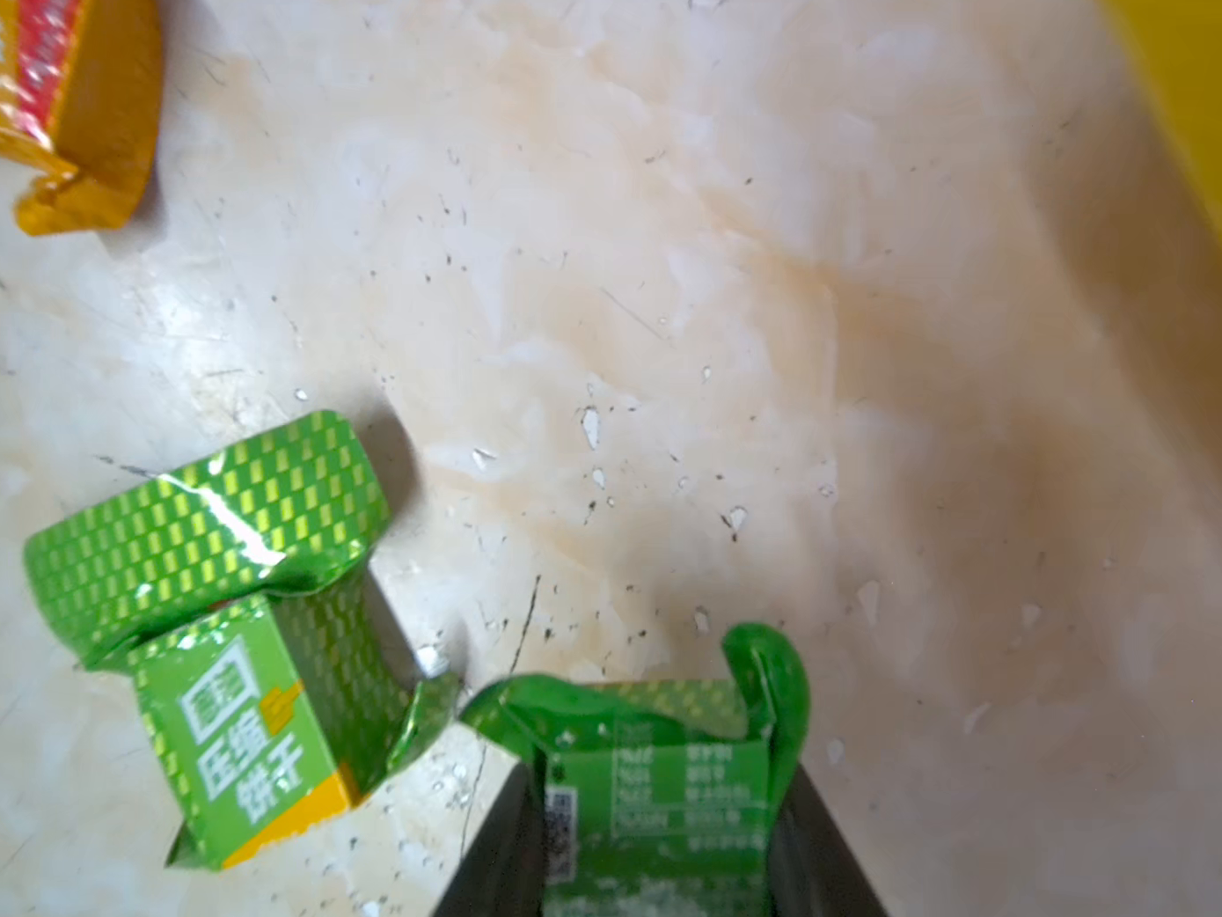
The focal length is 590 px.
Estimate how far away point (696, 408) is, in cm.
13.6
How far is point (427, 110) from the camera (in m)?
0.124
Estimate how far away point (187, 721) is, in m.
0.109
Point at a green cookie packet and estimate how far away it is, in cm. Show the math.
Pixel: (197, 586)
Edge pixels: (174, 472), (337, 813)
Apparent size = √((337 - 174)² + (813 - 472)²) = 378 px
Actual size ≈ 6.5 cm
Distance from the camera = focal length · actual size / apparent size = 590 · 6.5 / 378 = 10.1 cm
